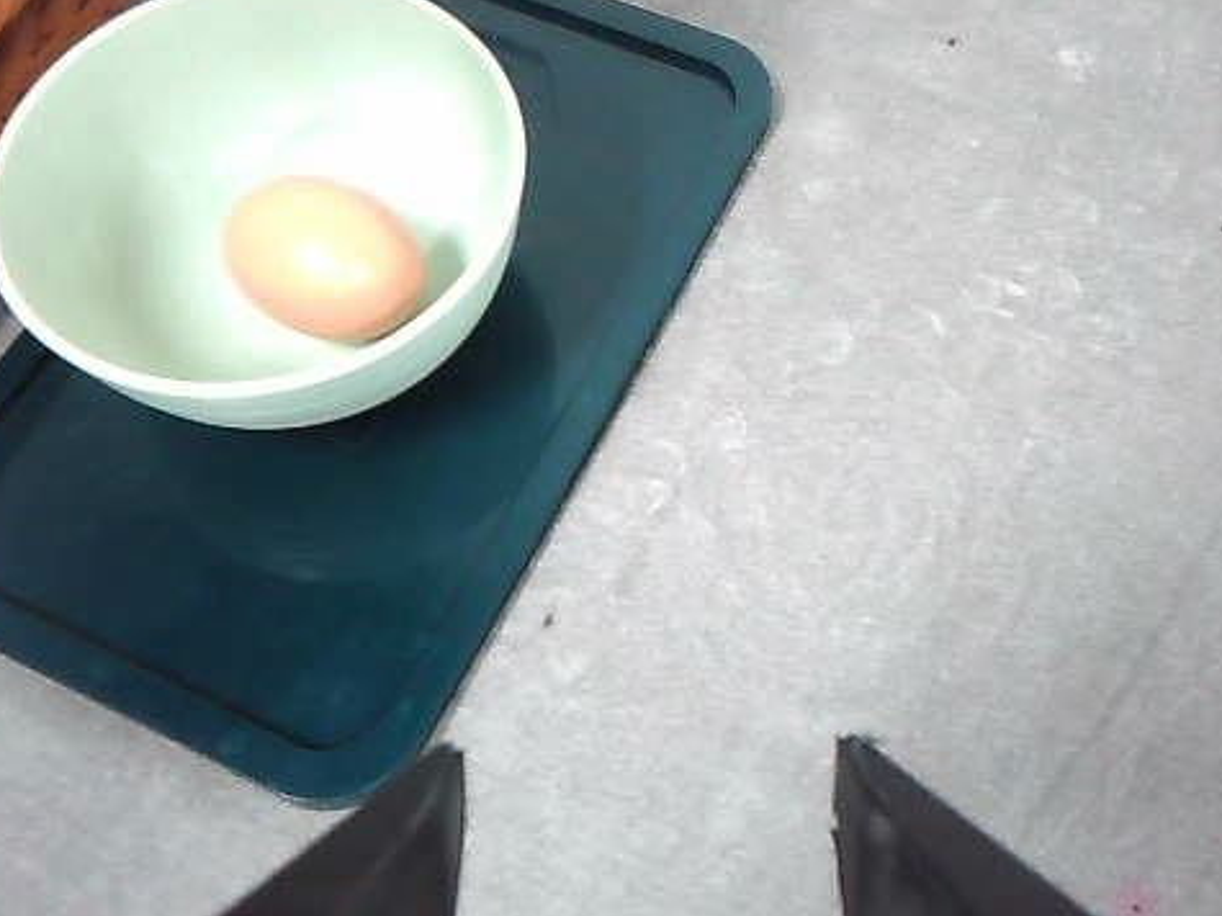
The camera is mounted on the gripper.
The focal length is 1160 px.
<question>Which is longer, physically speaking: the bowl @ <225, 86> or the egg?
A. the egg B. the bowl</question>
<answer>B</answer>
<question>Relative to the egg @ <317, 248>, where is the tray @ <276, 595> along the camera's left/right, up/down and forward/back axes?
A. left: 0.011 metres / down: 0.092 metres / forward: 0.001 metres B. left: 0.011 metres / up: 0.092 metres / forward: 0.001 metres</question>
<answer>A</answer>
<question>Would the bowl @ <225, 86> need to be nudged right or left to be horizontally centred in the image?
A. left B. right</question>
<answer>B</answer>
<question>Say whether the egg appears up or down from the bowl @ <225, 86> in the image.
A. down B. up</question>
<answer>A</answer>
